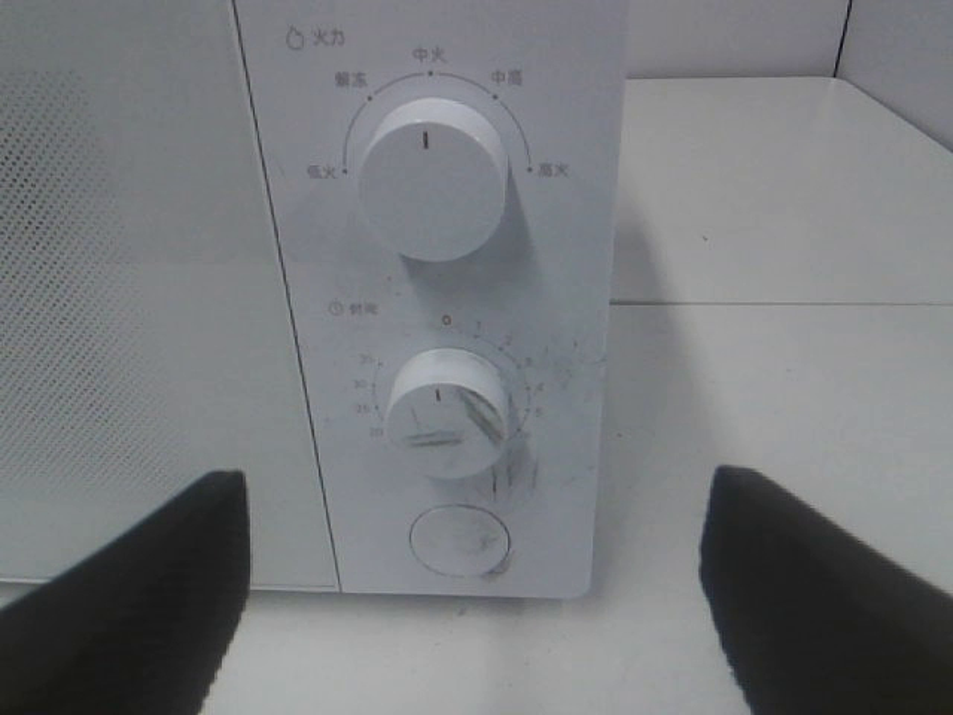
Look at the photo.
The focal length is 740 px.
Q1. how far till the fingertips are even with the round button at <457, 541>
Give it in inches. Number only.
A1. 4.6

